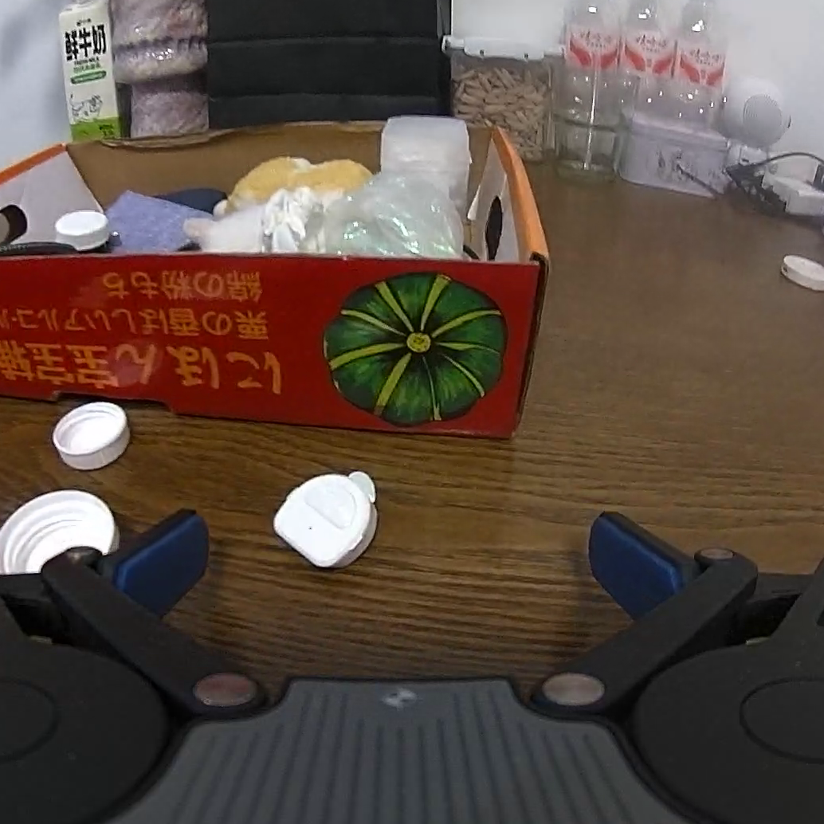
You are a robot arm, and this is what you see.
**Question:** Could you tell me how far apart the white plastic lid at pixel (84,229) and the box at pixel (416,344) really are?
1) 15 inches 2) 8 inches
**Answer:** 2) 8 inches

**Question:** depth from camera for the white plastic lid at pixel (84,229)
1) 11 inches 2) 19 inches
**Answer:** 1) 11 inches

**Question:** check: width of the white flip-top cap at pixel (327,517) < 2.8 inches?
1) No 2) Yes
**Answer:** 2) Yes

